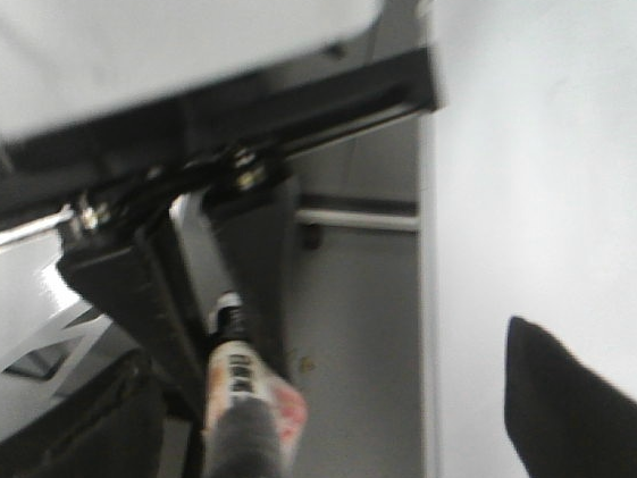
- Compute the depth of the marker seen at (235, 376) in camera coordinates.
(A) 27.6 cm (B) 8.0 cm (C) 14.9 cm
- (C)
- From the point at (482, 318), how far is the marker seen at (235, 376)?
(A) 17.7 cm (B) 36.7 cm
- (B)
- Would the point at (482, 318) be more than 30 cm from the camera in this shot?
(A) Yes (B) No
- (A)
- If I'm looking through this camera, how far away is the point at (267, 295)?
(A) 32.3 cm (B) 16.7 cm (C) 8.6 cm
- (B)
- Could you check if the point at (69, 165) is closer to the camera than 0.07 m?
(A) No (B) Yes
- (A)
